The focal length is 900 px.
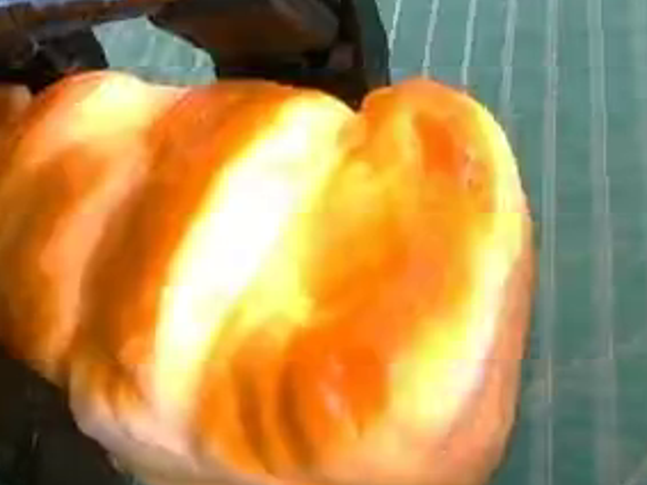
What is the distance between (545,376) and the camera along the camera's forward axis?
157 mm

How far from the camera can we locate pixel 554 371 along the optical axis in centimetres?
15.7

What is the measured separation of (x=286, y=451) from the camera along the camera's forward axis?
103 mm

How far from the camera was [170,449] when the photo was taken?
108 millimetres

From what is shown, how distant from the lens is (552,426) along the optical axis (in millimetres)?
151

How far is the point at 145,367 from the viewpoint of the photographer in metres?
0.104

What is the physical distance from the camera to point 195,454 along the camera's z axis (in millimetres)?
107

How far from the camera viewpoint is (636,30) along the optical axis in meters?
0.206

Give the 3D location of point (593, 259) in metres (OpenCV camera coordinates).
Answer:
(0.047, 0.003, 0.170)

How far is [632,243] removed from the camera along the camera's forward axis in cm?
17.0
